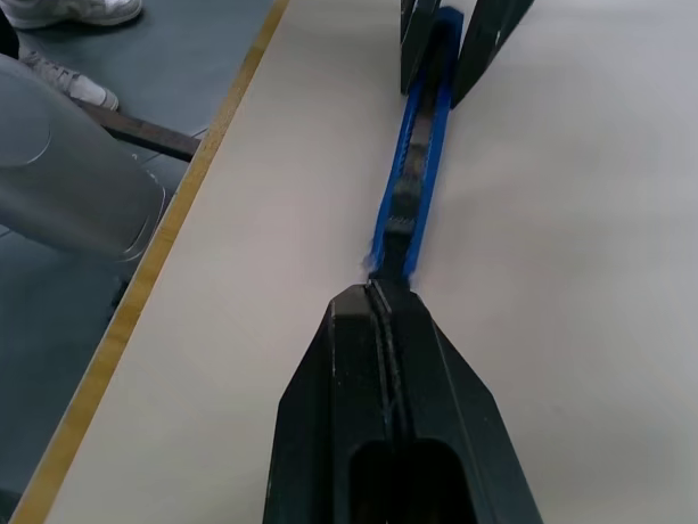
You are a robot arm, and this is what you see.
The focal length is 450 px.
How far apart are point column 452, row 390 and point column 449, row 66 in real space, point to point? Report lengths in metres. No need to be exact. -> 0.11 m
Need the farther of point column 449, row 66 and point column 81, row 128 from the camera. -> point column 81, row 128
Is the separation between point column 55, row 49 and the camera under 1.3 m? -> yes
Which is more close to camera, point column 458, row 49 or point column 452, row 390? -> point column 452, row 390
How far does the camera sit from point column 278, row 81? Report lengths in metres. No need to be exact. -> 0.15 m
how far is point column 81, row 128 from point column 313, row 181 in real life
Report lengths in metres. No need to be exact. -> 0.24 m
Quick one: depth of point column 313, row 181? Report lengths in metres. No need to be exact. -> 0.14 m
